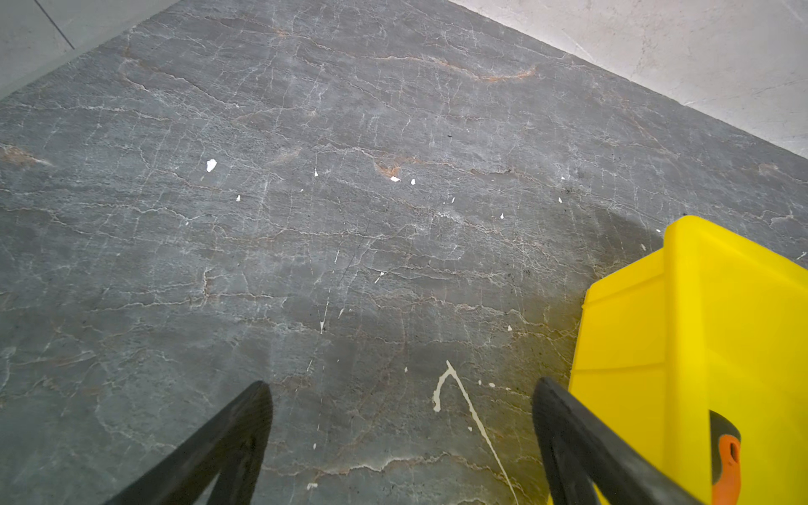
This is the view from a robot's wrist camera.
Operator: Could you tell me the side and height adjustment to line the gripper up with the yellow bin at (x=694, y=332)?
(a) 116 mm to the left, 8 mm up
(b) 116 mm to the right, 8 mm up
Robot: b
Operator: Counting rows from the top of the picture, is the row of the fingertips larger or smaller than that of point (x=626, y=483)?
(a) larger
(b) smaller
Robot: b
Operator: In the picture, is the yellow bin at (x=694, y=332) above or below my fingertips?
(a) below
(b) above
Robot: b
